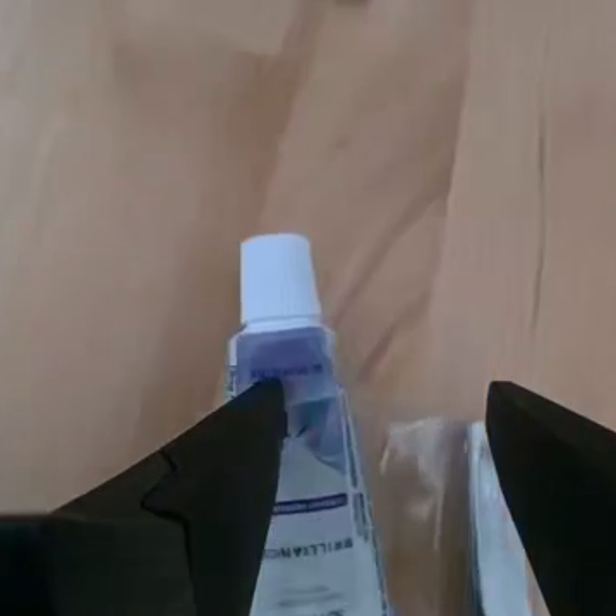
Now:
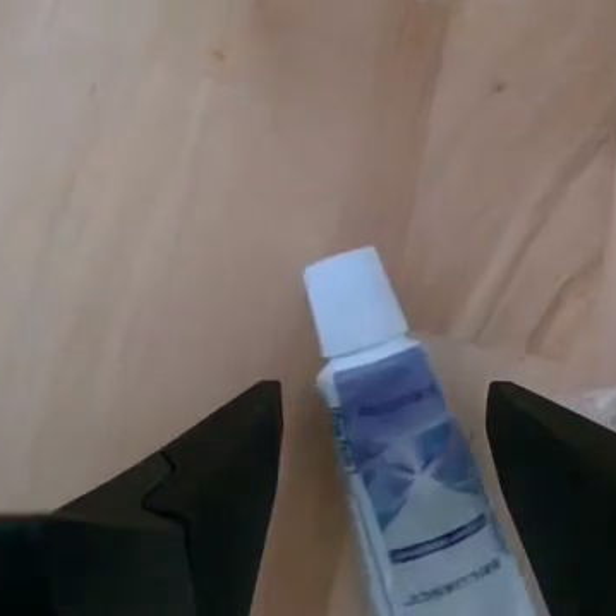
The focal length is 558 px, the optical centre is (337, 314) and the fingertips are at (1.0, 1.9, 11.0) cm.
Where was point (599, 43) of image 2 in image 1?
[433, 112]
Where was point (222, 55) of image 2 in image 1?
[79, 87]
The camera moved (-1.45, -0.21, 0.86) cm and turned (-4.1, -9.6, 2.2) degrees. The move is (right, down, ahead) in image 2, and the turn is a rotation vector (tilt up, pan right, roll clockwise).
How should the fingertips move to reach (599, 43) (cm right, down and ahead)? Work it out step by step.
Match in image 1: (433, 112)
Lens distortion: small
With the camera's turn undone = (433, 112) rotated by (4.1, 9.6, -2.2) degrees = (528, 50)
Parallax in x = 528 - 599 = -71 px
Pixels from centre = 528 - 337 = 191 px
Depth = (focal length * move right - pixels from centre * move ahead) / parallax = (558 * (-1.45) - 191 * 0.86) / (-71) = (-809.1 - 164.26) / (-71) = -973.36 / (-71) = 13.7 cm
Right of the camera = (x - centre x) * depth / focal length = (599 - 337) * 13.7 / 558 = 6.4 cm
Down from the camera = (y - centre y) * depth / focal length = (43 - 314) * 13.7 / 558 = -6.7 cm
From the fingertips = (right, down, depth) - fingertips = (6.4, -6.7, 13.7) - (1.0, 1.9, 11.0) = (5.4, -8.6, 2.7) cm
If I closed now, would that point be between the fingertips? no
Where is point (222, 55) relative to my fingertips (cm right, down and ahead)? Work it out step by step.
Match in image 1: (79, 87)
Lens distortion: small
With the camera's turn undone = (79, 87) rotated by (4.1, 9.6, -2.2) degrees = (171, 63)
Parallax in x = 171 - 222 = -51 px
Pixels from centre = 171 - 337 = -166 px
Depth = (focal length * move right - pixels from centre * move ahead) / parallax = (558 * (-1.45) - (-166) * 0.86) / (-51) = (-809.1 - (-142.76)) / (-51) = -666.34 / (-51) = 13.1 cm
Right of the camera = (x - centre x) * depth / focal length = (222 - 337) * 13.1 / 558 = -2.7 cm
Down from the camera = (y - centre y) * depth / focal length = (55 - 314) * 13.1 / 558 = -6.1 cm
From the fingertips = (right, down, depth) - fingertips = (-2.7, -6.1, 13.1) - (1.0, 1.9, 11.0) = (-3.7, -8.0, 2.1) cm
If I closed now, would that point be between the fingertips? no
